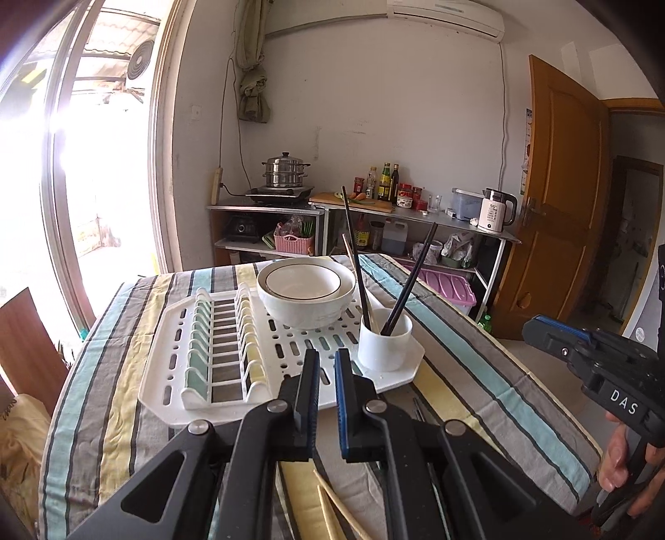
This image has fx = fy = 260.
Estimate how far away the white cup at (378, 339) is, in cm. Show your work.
Real size ~ 6.3 cm
Opposite edges: (359, 337), (408, 343)
Size in pixels = sqrt((408 - 359)**2 + (343 - 337)**2) = 49 px
Distance from the camera = focal length * real size / size in pixels = 260 * 6.3 / 49 = 33.4 cm
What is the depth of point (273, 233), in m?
1.525
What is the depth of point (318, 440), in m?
0.241
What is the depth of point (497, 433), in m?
0.237
